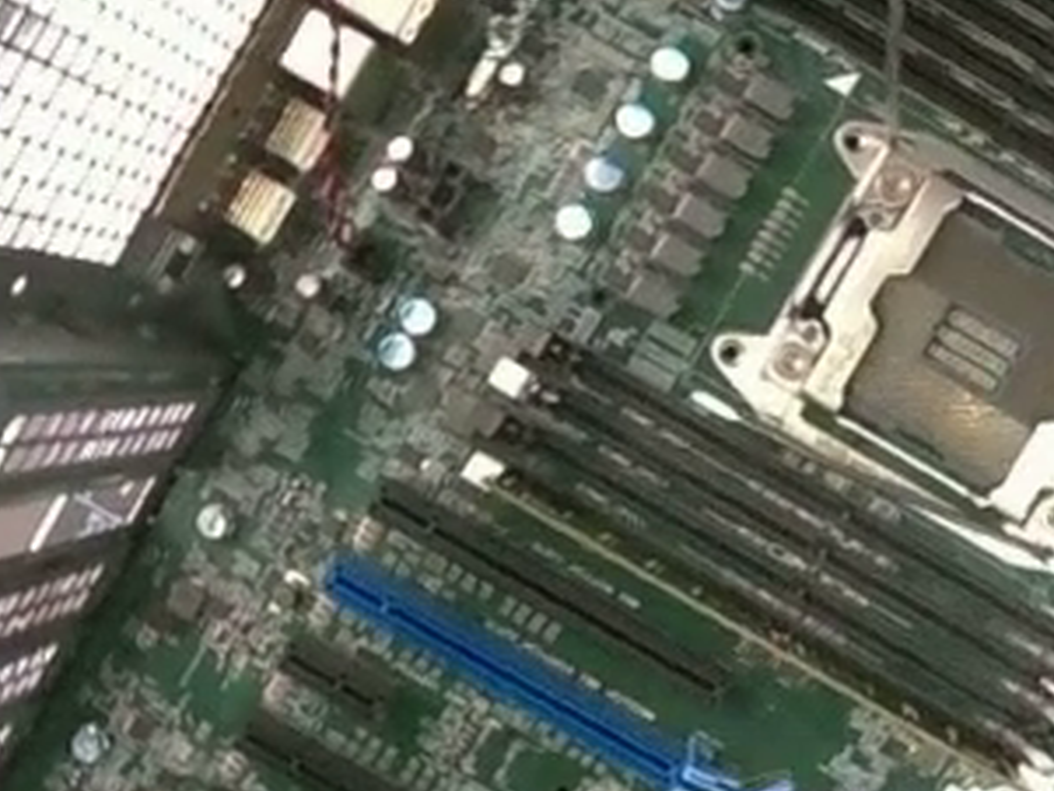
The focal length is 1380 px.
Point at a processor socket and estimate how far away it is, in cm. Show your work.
Position in the image: (968, 351)
Endpoints: (892, 484), (1050, 204)
Size in pixels = √((1050 − 892)² + (484 − 204)²) = 322 px
True size ≈ 7.4 cm
Distance from the camera = focal length × true size ÷ size in pixels = 1380 × 7.4 ÷ 322 = 31.7 cm
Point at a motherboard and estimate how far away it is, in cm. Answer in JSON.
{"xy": [828, 362], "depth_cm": 31.2}
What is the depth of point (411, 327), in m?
0.307
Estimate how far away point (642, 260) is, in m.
0.315
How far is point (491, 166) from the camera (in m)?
0.315
